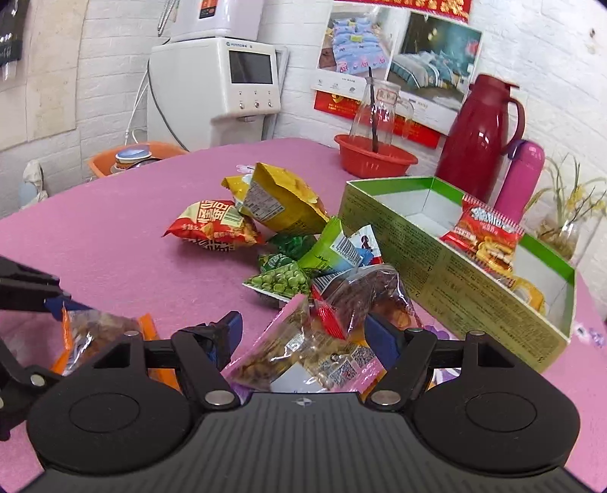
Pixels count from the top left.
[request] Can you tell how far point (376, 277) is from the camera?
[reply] 20.9 cm.
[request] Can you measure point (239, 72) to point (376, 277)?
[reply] 67.7 cm.
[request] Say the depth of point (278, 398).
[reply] 5.5 cm.
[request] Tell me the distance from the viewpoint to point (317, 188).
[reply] 46.8 cm.
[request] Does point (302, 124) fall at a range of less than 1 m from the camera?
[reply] Yes.
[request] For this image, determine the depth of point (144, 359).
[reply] 7.1 cm.
